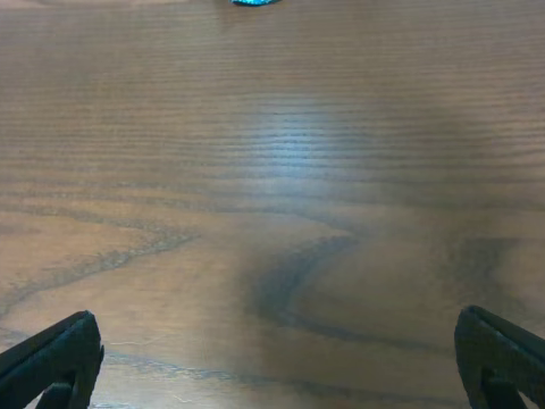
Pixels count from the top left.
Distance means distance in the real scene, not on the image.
> Please determine how far apart the spot at pixel (409,290) and the spot at pixel (89,197) are.
approx. 0.172 metres
> what is distance of the spot at pixel (89,197) to the camera
approx. 0.201 metres
> i need the depth for the spot at pixel (469,27)
approx. 0.235 metres
> Along the viewing direction, how far away is the spot at pixel (245,192)?
approx. 0.196 metres
> Is the spot at pixel (409,290) at less than 0.1 metres from the camera?
no
> What's the distance from my viewpoint to the spot at pixel (240,380)?
approx. 0.159 metres
> Looking at this photo, is the spot at pixel (181,36) or the spot at pixel (461,203) farther from where the picture was taken?
the spot at pixel (181,36)
